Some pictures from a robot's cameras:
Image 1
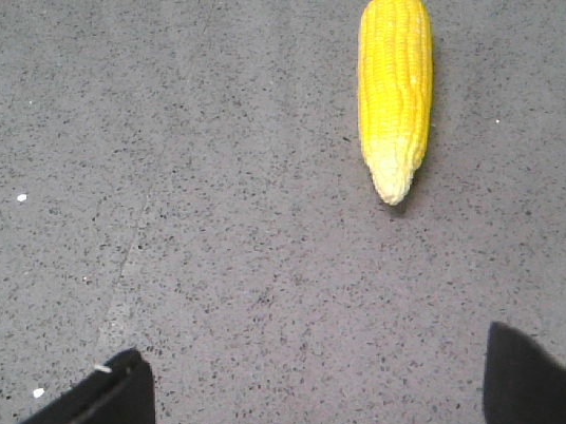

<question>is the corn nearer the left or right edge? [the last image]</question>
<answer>right</answer>
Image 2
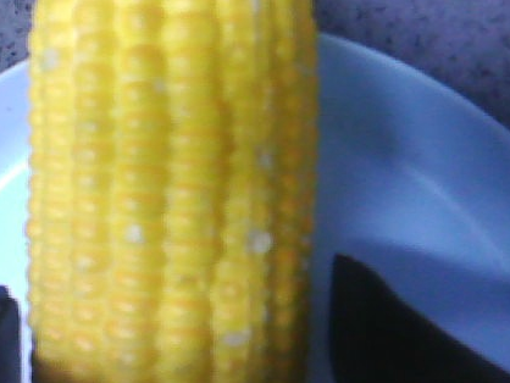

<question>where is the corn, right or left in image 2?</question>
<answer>left</answer>
